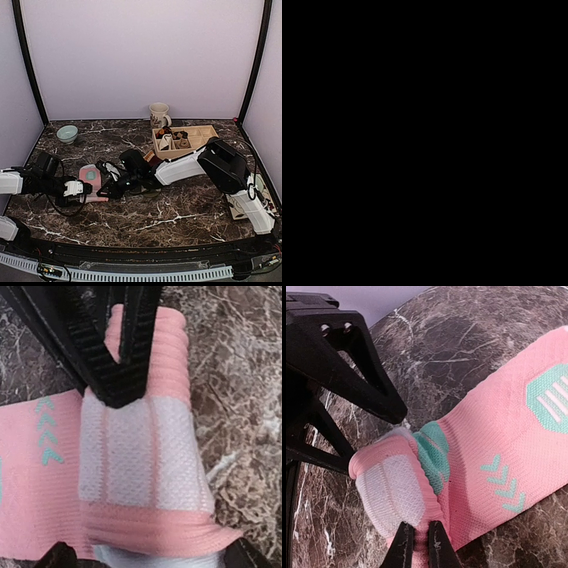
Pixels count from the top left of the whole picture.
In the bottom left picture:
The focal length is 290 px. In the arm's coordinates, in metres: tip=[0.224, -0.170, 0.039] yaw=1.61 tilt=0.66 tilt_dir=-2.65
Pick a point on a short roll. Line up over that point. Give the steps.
Short roll: at (136, 451)
Spot straight below the gripper: (152, 555)
Offset right in the picture ≈ -0.003 m
Offset up in the picture ≈ 0.038 m
Picture right, in the arm's axes = (cos(yaw), sin(yaw)) = (cos(1.61), sin(1.61)) = (-0.039, 0.999)
Picture up, in the arm's axes = (-sin(yaw), cos(yaw)) = (-0.999, -0.039)
Move = offset right × picture right + offset up × picture up = -0.003 × (-0.039, 0.999) + 0.038 × (-0.999, -0.039) = (-0.038, -0.004) m
Goal = tip + move = (0.224, -0.170) + (-0.038, -0.004) = (0.186, -0.174) m
Length of the move = √((-0.038)² + (-0.004)²) = 0.038 m
Lined up before the move (within 0.02 m)? 0.038 ≥ 0.02, so no
